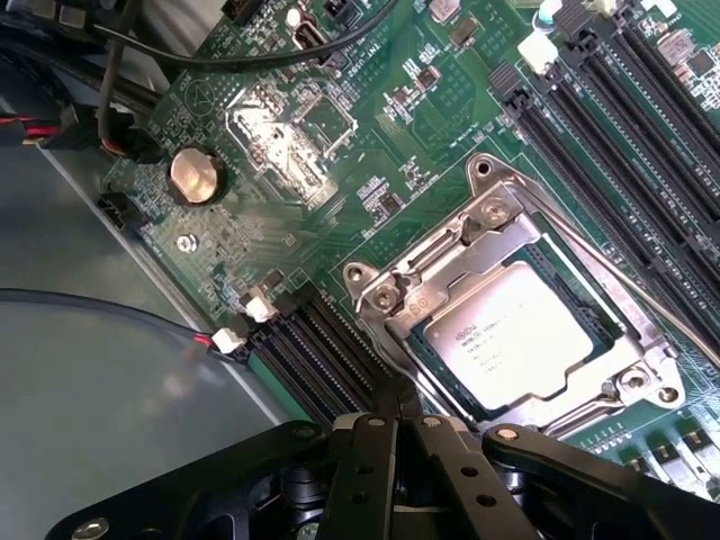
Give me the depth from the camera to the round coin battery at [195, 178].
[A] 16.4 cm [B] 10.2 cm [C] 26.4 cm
A

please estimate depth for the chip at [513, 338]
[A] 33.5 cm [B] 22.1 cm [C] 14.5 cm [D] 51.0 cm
C

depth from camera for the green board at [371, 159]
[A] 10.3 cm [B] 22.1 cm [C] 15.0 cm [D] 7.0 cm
C

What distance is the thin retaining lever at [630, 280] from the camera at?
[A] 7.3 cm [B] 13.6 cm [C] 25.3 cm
B

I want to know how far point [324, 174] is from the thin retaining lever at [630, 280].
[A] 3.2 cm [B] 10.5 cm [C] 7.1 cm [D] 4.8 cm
B

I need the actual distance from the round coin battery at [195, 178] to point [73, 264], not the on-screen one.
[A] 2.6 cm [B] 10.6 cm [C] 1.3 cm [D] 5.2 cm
D

